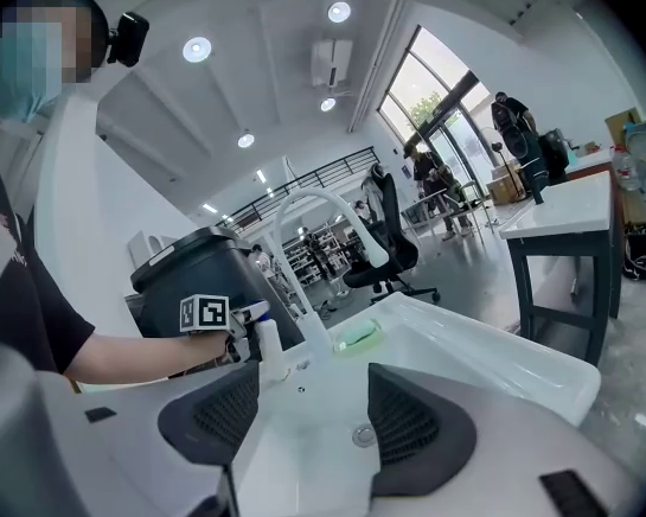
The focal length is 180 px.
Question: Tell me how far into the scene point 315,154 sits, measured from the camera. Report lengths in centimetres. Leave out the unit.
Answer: 586.6

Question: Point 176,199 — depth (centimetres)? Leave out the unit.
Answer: 460.1

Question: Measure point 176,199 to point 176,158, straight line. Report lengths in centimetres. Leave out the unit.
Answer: 132.8

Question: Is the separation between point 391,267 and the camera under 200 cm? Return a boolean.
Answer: True

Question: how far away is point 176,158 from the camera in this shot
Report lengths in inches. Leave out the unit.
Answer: 154.5

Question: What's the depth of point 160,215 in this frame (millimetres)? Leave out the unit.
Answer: 1936

